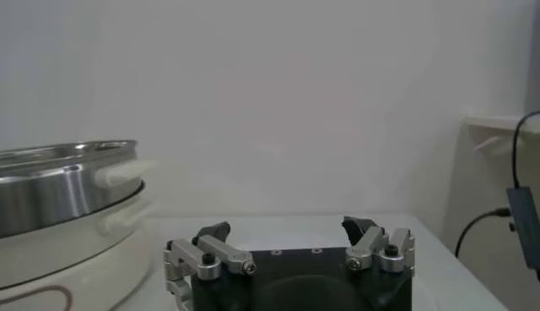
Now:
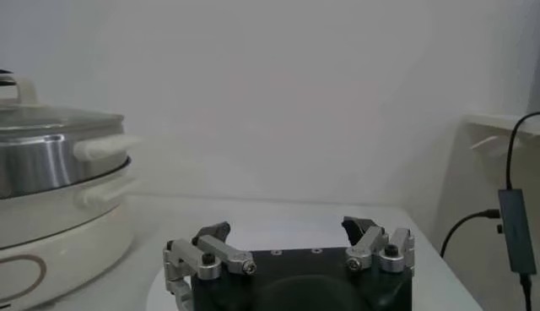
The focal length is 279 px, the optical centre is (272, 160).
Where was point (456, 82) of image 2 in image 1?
[454, 87]
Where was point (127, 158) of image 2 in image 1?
[142, 183]
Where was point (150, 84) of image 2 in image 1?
[156, 108]
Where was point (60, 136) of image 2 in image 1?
[78, 166]
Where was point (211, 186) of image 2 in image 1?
[220, 204]
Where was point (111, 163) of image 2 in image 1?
[127, 189]
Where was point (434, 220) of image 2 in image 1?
[445, 223]
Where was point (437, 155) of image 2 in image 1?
[441, 159]
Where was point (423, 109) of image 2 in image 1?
[423, 115]
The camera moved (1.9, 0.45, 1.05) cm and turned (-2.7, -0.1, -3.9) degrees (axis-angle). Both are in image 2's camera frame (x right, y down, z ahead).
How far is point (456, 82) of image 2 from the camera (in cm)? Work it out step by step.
Match in image 1: (454, 87)
Lens distortion: small
Without the rotation = (454, 87) rotated by (2.7, 0.1, 3.9) degrees = (462, 86)
Parallax in x = 462 - 456 = 6 px, too small to triangulate
Depth ≈ 60.8 cm
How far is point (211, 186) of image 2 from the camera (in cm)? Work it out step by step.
Match in image 1: (220, 204)
Lens distortion: small
Without the rotation = (220, 204) rotated by (2.7, 0.1, 3.9) degrees = (218, 187)
Parallax in x = 218 - 211 = 7 px, too small to triangulate
Depth ≈ 72.5 cm
